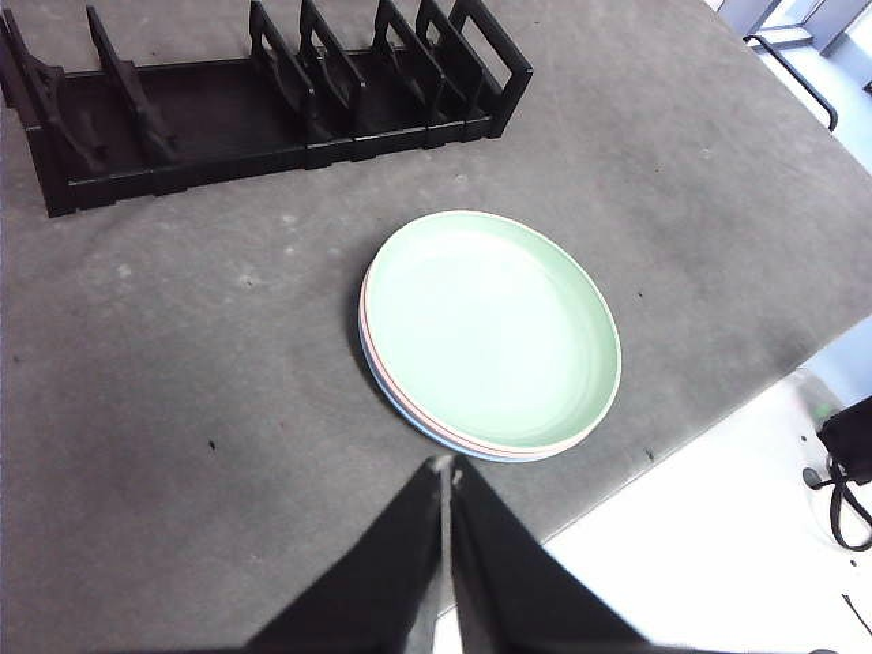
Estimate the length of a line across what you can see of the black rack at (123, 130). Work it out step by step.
Physical span: about 40.0 cm
Edges: (19, 113), (519, 97)
Span in the image = sqrt((519 - 19)^2 + (113 - 97)^2) = 500 px
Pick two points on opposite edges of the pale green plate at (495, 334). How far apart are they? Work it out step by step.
Physical span: about 20.3 cm
Edges: (379, 253), (605, 410)
Span in the image = sqrt((605 - 379)^2 + (410 - 253)^2) = 275 px
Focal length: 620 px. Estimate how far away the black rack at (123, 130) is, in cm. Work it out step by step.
Distance from the camera = focal length * physical span / span in the image = 620 * 40.0 / 500 = 49.6 cm
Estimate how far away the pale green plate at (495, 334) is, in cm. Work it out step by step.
Distance from the camera = focal length * physical span / span in the image = 620 * 20.3 / 275 = 45.8 cm
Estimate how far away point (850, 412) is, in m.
0.55
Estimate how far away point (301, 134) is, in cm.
50.9
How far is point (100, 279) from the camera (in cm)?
40.9
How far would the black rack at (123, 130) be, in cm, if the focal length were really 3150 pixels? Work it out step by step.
Distance from the camera = focal length * physical span / span in the image = 3150 * 40.0 / 500 = 252.0 cm
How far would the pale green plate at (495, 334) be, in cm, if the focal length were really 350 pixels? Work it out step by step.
Distance from the camera = focal length * physical span / span in the image = 350 * 20.3 / 275 = 25.8 cm
